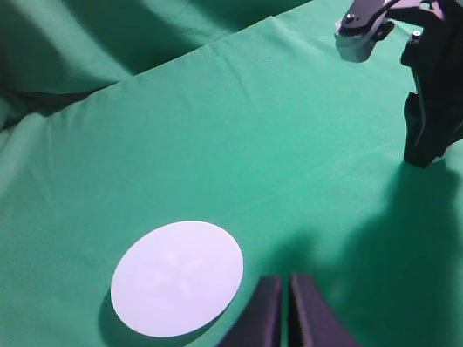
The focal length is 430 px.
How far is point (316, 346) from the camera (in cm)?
8.1
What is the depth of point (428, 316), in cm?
31.3
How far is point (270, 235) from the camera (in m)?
0.399
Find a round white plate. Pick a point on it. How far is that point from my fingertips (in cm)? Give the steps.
Where the fingertips would meet: pixel (287, 307), depth ≈ 12.0 cm
Round white plate: pixel (176, 277), depth ≈ 38.3 cm
Ahead = object depth − fingertip depth = 38.3 − 12.0 = 26.3 cm
Right of the fingertips ≈ -9.4 cm
Down from the fingertips ≈ 4.2 cm
Distance = √(ahead² + right² + down²) = √(26.3² + (-9.4)² + 4.2²) = 28.2 cm
